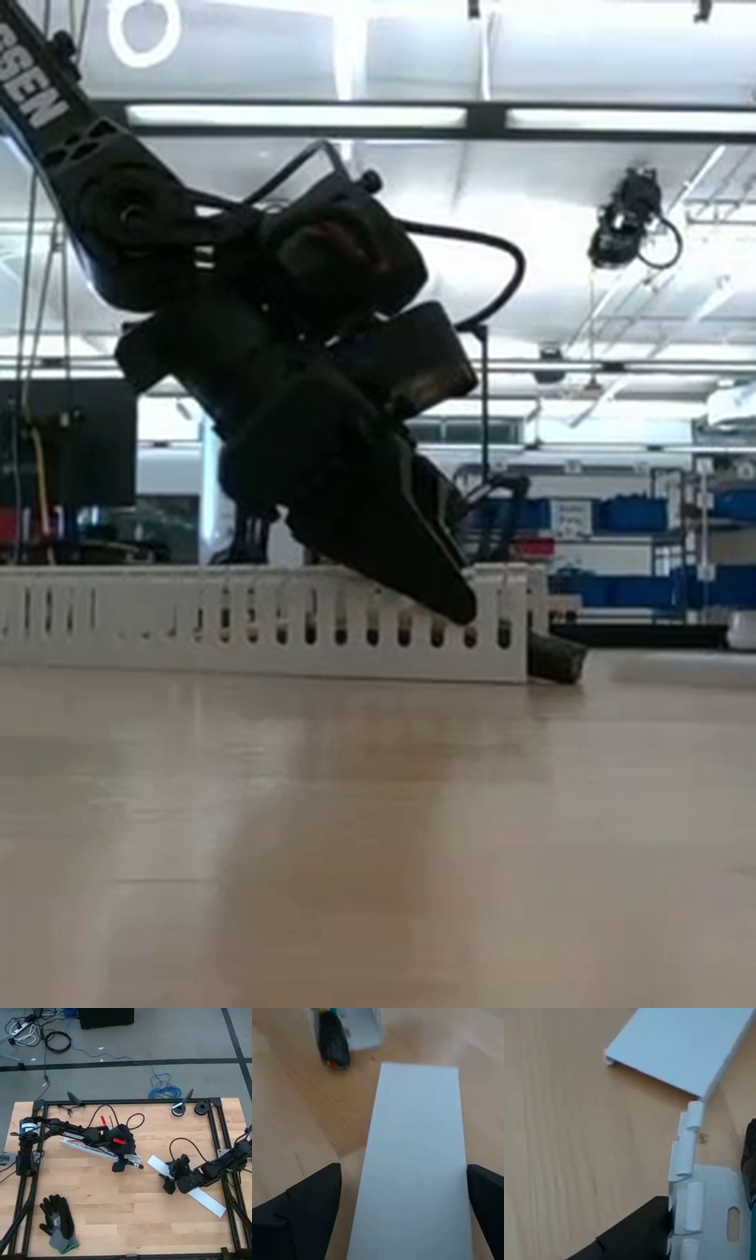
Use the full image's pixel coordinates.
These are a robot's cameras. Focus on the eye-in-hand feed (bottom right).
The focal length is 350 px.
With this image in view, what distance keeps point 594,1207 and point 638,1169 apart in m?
0.021

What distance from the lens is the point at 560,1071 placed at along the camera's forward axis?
16.1cm

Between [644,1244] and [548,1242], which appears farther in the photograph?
[548,1242]

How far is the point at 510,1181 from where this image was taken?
0.140 meters

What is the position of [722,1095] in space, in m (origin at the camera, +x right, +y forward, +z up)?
(0.040, 0.145, 0.017)

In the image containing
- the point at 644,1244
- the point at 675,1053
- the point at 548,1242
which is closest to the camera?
the point at 644,1244

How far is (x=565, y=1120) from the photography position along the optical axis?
14.9 cm

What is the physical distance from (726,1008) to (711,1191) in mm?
89

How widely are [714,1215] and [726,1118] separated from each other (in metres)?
0.042

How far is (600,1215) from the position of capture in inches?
5.05

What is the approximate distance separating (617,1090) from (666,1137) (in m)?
0.031

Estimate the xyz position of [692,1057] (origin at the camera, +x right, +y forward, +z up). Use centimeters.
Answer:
(2.7, 15.0, 3.3)

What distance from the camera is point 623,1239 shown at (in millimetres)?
76

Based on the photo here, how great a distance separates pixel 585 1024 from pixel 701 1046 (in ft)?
0.183

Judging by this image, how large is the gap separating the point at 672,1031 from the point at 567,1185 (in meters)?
0.081

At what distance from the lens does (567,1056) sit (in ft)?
0.538

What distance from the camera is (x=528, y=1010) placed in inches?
7.05

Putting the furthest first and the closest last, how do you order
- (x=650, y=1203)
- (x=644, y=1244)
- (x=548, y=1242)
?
(x=548, y=1242), (x=650, y=1203), (x=644, y=1244)

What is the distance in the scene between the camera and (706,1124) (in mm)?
140

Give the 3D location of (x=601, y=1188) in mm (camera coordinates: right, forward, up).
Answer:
(-10, 133, -20)

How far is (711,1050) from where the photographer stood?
15.0 cm

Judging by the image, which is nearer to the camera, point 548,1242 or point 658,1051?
point 548,1242

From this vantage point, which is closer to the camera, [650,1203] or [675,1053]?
[650,1203]
